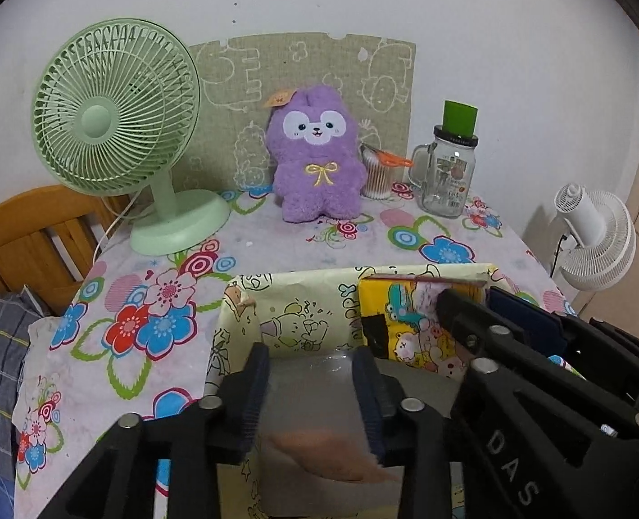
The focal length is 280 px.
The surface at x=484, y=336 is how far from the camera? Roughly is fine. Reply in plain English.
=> 88 millimetres.
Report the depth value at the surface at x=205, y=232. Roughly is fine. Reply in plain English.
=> 371 millimetres or so.
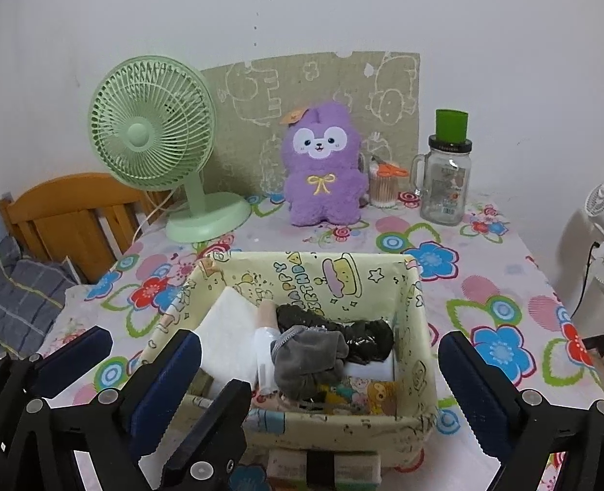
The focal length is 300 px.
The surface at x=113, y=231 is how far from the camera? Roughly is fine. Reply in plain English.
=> 726 millimetres.
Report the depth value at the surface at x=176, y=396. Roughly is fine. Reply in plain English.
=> 85 millimetres or so.
